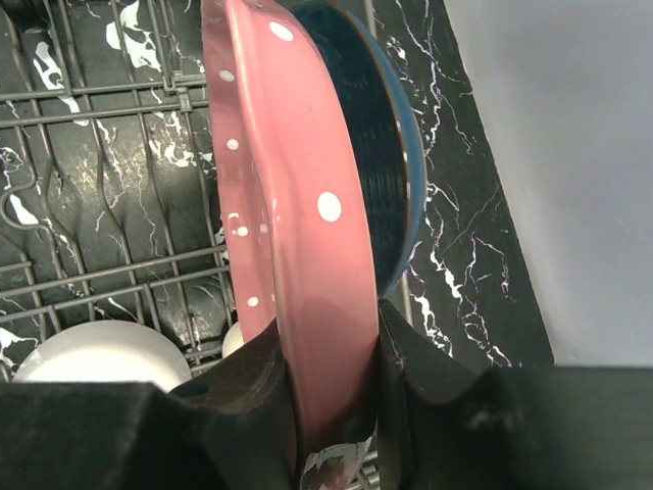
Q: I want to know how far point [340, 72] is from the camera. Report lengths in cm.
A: 20.6 cm from the camera.
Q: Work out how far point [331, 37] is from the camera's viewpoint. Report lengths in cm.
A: Estimated at 20.6 cm.
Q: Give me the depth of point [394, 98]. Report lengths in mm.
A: Roughly 184 mm.
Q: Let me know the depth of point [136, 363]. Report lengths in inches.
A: It's about 10.6 in away.
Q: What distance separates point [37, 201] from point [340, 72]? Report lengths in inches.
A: I get 8.4 in.
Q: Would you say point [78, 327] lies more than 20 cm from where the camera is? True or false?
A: true
